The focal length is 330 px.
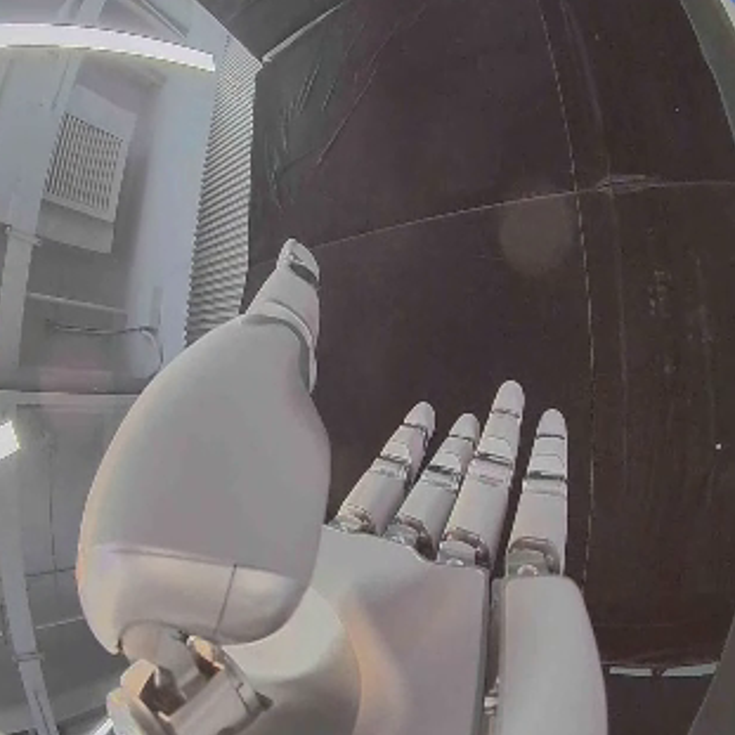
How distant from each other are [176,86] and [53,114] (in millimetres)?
862

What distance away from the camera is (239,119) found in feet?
4.278

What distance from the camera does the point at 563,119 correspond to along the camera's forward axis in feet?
1.817

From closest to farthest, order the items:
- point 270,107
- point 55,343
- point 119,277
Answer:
point 270,107 < point 55,343 < point 119,277

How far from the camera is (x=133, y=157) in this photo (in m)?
1.617

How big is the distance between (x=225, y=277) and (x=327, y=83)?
760mm

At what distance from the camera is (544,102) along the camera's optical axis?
0.574 metres

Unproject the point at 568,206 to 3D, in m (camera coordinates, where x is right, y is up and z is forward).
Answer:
(0.418, 0.252, 0.562)

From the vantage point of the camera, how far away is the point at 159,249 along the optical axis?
1.554 meters

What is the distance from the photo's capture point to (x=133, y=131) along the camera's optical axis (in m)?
1.576

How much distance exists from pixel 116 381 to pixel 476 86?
6.989 ft

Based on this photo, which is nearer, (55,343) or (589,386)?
(589,386)

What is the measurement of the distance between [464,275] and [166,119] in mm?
2118

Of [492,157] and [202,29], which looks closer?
[492,157]

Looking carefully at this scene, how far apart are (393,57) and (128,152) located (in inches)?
75.62

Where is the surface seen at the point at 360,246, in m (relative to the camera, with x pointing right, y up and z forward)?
(-0.016, 0.262, 0.847)

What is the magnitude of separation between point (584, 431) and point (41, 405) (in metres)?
2.284

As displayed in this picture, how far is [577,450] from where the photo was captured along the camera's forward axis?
1.760 ft

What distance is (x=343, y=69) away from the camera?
889mm

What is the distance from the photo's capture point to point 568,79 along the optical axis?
0.537 meters

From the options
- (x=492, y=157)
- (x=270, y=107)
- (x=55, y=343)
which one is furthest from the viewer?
(x=55, y=343)

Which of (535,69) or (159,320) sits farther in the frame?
(159,320)

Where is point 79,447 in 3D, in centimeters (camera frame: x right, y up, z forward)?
(-159.0, -39.4, 130.7)
